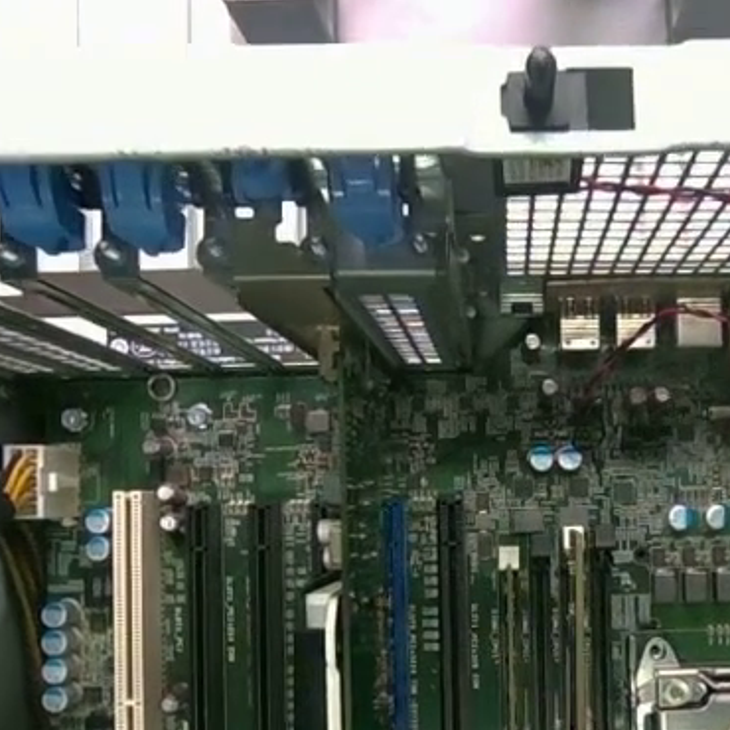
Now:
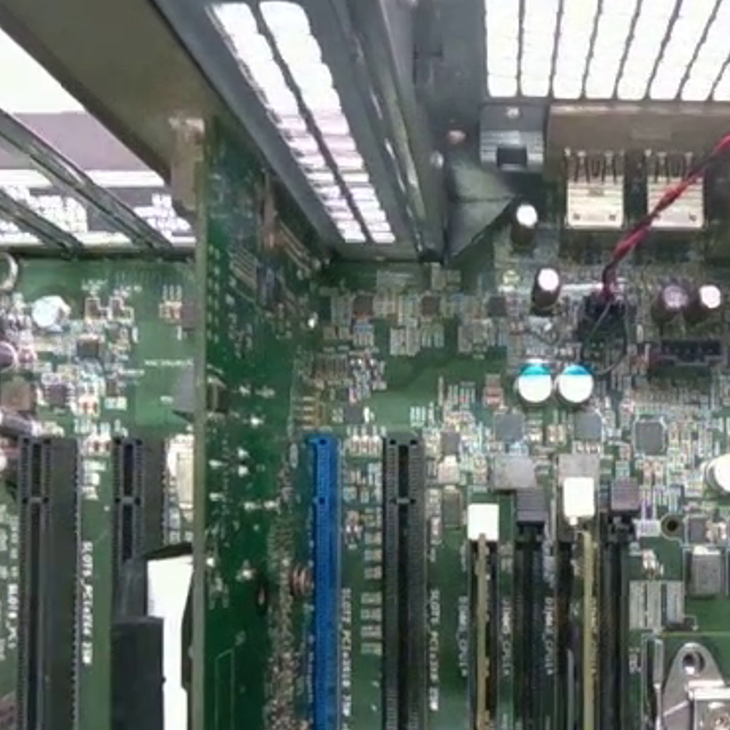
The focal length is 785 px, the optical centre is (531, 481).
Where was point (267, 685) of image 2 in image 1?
[374, 671]
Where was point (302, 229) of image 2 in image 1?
[382, 364]
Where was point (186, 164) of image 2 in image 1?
[328, 352]
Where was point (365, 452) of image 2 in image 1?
[423, 508]
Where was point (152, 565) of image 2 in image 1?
[308, 595]
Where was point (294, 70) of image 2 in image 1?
[400, 311]
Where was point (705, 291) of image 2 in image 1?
[658, 390]
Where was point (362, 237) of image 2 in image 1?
[418, 361]
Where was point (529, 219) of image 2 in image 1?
[534, 344]
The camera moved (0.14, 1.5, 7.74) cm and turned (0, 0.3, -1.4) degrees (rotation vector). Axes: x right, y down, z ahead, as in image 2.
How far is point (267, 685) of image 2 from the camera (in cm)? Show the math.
Match in image 1: (374, 671)
Lens distortion: small
Without the rotation = (374, 671) rotated by (0, -0.3, 1.4) degrees = (365, 667)
Parallax in x = 365 - 267 = 98 px
Pixels from centre = 365 - 531 = -166 px
Depth = (focal length * move right - pixels from centre * move ahead) / parallax = (785 * 0.14 - (-166) * 7.74) / 98 = (109.9 - (-1284.84)) / 98 = 1394.74 / 98 = 14.2 cm
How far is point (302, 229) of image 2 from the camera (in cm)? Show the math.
Match in image 1: (382, 364)
Lens distortion: small
Without the rotation = (382, 364) rotated by (0, -0.3, 1.4) degrees = (381, 360)
Parallax in y = 360 - 229 = 131 px
Pixels from centre = 360 - 481 = -121 px
Depth = (focal length * move down - pixels from centre * move ahead) / parallax = (785 * 1.5 - (-121) * 7.74) / 131 = (1177.5 - (-936.54)) / 131 = 2114.04 / 131 = 16.1 cm
